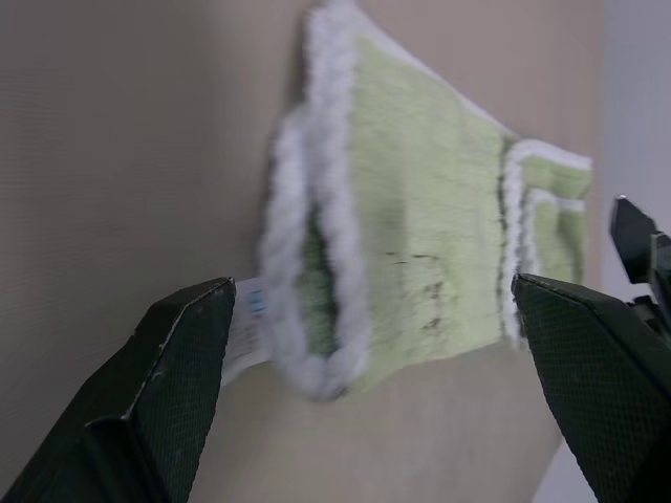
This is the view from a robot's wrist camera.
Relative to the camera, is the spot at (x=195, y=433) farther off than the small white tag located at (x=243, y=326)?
no

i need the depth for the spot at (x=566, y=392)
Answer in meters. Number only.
0.078

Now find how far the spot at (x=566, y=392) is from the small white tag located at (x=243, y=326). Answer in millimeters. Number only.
73

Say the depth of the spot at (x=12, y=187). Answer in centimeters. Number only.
7.4

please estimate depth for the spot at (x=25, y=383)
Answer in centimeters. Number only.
7.7

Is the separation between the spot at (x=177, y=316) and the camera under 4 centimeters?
no

